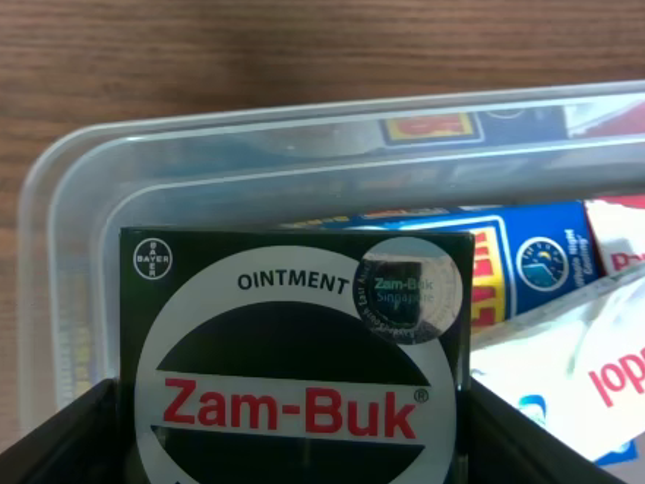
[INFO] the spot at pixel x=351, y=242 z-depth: 8.2 cm
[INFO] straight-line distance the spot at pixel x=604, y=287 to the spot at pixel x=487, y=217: 4.5 cm
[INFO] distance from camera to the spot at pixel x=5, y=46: 19.4 cm
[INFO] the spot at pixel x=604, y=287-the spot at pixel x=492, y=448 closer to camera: the spot at pixel x=492, y=448
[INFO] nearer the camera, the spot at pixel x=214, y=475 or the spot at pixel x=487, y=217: the spot at pixel x=214, y=475
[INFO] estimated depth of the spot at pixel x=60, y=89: 19.7 cm
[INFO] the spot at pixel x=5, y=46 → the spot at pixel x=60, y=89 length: 3.2 cm
